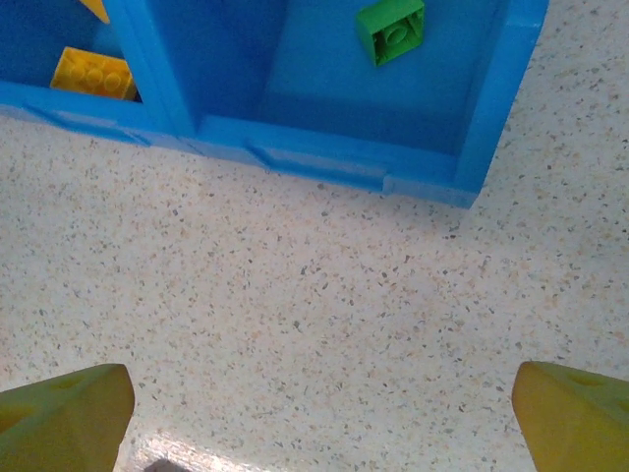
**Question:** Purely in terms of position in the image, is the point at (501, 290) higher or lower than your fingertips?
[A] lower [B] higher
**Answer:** B

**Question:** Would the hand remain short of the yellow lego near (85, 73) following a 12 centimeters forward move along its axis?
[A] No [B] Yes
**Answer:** B

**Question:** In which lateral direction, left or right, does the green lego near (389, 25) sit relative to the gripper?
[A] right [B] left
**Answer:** A

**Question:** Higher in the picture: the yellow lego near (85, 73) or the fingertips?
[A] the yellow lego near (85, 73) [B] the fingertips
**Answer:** A

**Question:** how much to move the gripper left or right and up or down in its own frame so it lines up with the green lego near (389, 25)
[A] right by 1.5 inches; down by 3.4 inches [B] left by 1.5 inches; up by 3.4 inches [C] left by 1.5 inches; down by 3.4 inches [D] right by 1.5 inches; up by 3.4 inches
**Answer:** D

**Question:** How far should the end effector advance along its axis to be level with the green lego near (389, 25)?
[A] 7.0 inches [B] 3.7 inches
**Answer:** A

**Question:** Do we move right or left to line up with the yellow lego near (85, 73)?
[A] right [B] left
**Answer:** B

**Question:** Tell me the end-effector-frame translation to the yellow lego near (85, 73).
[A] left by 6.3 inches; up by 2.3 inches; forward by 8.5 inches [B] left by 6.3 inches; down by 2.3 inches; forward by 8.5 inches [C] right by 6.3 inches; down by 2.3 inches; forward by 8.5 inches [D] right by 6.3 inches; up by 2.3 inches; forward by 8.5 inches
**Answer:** A

